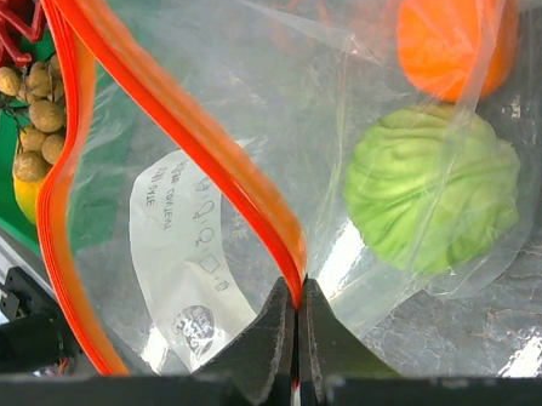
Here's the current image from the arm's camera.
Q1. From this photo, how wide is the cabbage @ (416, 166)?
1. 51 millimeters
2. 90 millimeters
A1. 2.

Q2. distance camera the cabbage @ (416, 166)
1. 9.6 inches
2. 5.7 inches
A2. 1.

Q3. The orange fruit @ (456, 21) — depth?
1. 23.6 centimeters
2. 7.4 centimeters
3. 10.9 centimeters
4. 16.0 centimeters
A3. 1.

